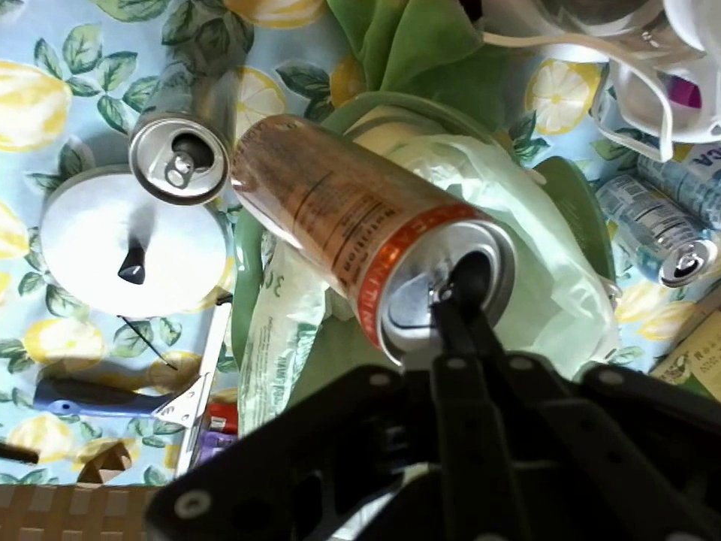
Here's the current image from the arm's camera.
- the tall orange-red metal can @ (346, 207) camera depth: 7 inches
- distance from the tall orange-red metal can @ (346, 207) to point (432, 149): 4 inches
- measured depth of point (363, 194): 7 inches
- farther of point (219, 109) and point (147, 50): Point (147, 50)
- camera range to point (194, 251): 19 inches
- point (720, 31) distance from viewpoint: 9 inches
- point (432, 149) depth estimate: 11 inches
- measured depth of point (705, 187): 19 inches
